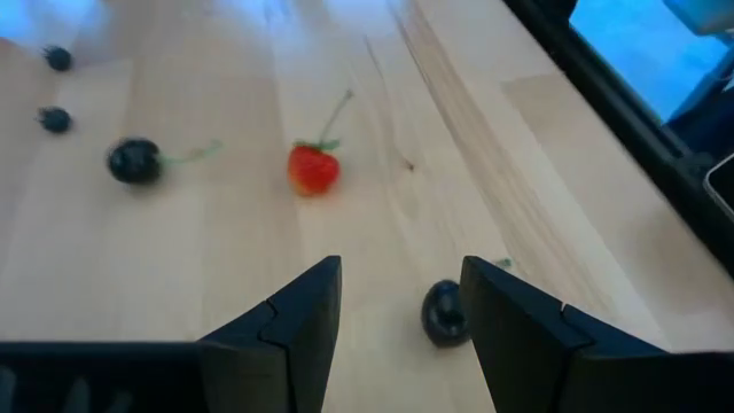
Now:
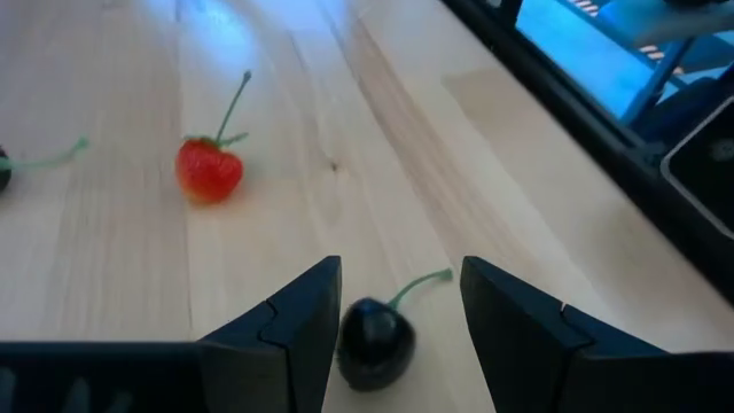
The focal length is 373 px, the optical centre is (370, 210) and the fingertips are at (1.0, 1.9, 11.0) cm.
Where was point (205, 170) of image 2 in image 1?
[312, 170]
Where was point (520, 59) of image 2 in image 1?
[576, 64]
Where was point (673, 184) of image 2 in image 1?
[713, 196]
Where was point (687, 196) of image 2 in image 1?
[724, 208]
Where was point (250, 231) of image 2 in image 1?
[346, 221]
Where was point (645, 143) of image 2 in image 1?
[691, 153]
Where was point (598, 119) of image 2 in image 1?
[647, 126]
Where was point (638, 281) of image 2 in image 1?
[670, 278]
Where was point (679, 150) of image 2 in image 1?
[722, 165]
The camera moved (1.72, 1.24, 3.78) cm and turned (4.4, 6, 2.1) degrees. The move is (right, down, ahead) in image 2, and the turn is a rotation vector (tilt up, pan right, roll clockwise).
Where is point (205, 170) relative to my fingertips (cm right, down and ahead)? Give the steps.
Match in image 1: (312, 170)
Lens distortion: small
Without the rotation = (312, 170) rotated by (-4.4, -6, -2.1) degrees = (271, 201)
Parallax in x = 271 − 205 = 66 px
Pixels from centre = 271 − 370 = -99 px
Depth = (focal length × move right − pixels from centre × move ahead) ÷ parallax = (373 × 1.72 − (-99) × 3.78) ÷ 66 = (641.56 − (-374.22)) ÷ 66 = 1015.78 ÷ 66 = 15.4 cm
Right of the camera = (x − centre x) × depth ÷ focal length = (205 − 370) × 15.4 ÷ 373 = -6.8 cm
Down from the camera = (y − centre y) × depth ÷ focal length = (170 − 210) × 15.4 ÷ 373 = -1.7 cm
Offset = (right, down, depth) − fingertips = (-6.8, -1.7, 15.4) − (1.0, 1.9, 11.0) = (-7.8, -3.6, 4.4) cm
If I closed now, would that point be between the fingertips? no
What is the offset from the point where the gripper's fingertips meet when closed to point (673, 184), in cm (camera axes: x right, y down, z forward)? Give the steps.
Match in image 1: (713, 196)
Lens distortion: small
Without the rotation = (713, 196) rotated by (-4.4, -6, -2.1) degrees = (647, 214)
Parallax in y = 214 − 184 = 30 px
Pixels from centre = 214 − 210 = 4 px
Depth = (focal length × move down − pixels from centre × move ahead) ÷ parallax = (373 × 1.24 − 4 × 3.78) ÷ 30 = (462.52 − 15.12) ÷ 30 = 447.4 ÷ 30 = 14.9 cm
Right of the camera ≈ 12.3 cm
Down from the camera ≈ -1.1 cm
Offset = (right, down, depth) − fingertips = (12.3, -1.1, 14.9) − (1.0, 1.9, 11.0) = (11.3, -3.0, 3.9) cm
If I closed now, would that point be between the fingertips? no
